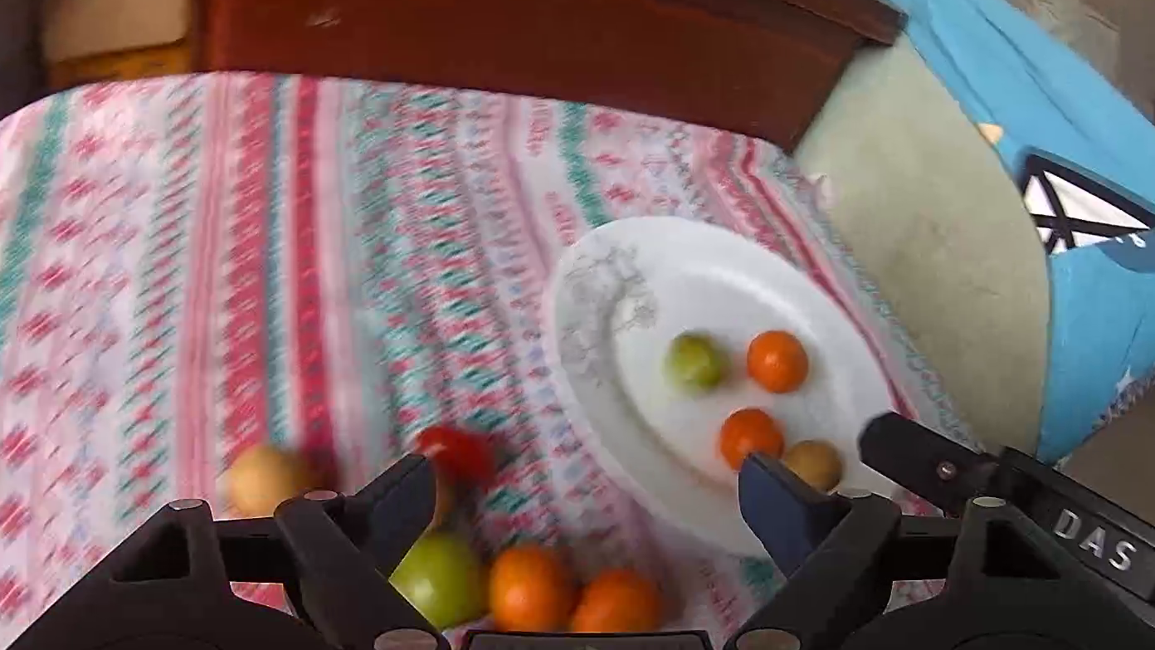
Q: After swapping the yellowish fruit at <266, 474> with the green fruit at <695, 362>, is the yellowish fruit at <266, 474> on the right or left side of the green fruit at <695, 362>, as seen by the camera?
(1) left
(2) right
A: (2)
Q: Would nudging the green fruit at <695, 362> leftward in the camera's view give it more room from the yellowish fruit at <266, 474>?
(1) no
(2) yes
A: (1)
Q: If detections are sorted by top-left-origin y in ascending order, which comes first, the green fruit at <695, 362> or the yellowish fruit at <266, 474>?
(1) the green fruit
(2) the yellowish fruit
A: (1)
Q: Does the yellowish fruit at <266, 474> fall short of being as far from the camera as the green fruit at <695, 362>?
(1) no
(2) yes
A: (2)
